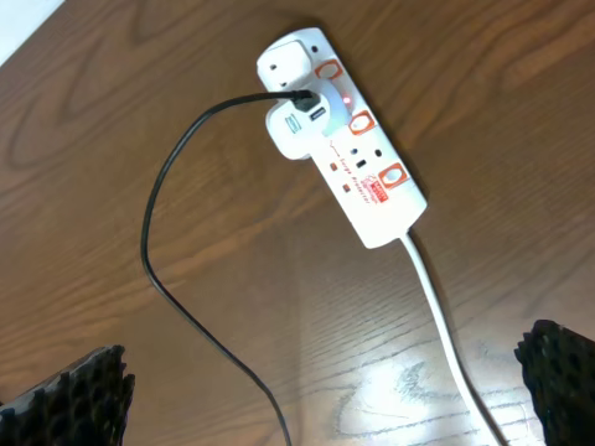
> Nearer to camera: point x=503, y=24, or point x=200, y=349? Reply in plain English.
Should be point x=503, y=24.
> camera to point x=315, y=195 distance pls
Give it in mm. Reply in plain English.
394 mm.
> How far does point x=377, y=126 lie from the point of view of this shot (mm)? Reply in plain English.
Estimated at 352 mm.
> Camera distance of point x=563, y=366 (mm)? Reply in plain English.
Point x=563, y=366 sits about 77 mm away.
> Depth to point x=253, y=368, please. Give it in mm. Reply in plain English.
It's roughly 437 mm from the lens.
